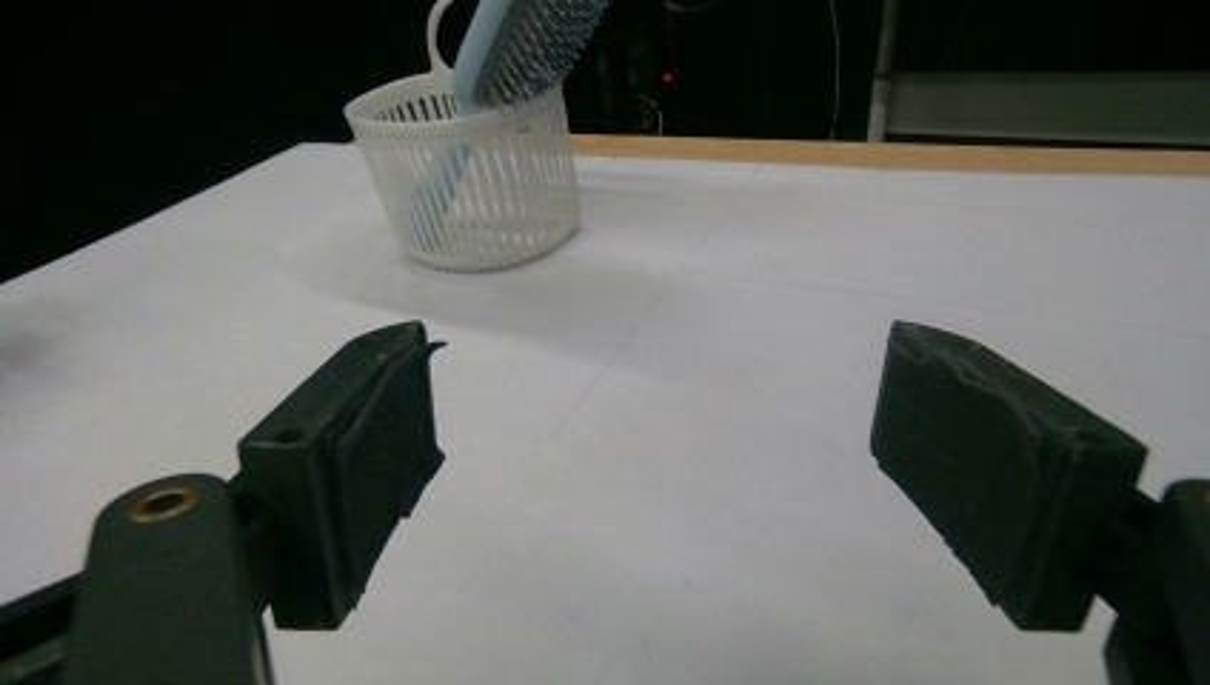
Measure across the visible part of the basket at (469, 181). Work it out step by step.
Real size: about 11.9 cm
Edge pixels: (375, 182), (564, 102)
Apparent size = sqrt((564 - 375)^2 + (182 - 102)^2) = 205 px
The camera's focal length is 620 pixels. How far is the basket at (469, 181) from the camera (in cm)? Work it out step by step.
Depth = focal length * real size / apparent size = 620 * 11.9 / 205 = 36.0 cm
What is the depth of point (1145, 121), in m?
1.294
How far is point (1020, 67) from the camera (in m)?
1.356
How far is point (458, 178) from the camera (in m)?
0.331
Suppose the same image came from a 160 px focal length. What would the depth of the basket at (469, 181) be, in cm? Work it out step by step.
Depth = focal length * real size / apparent size = 160 * 11.9 / 205 = 9.3 cm
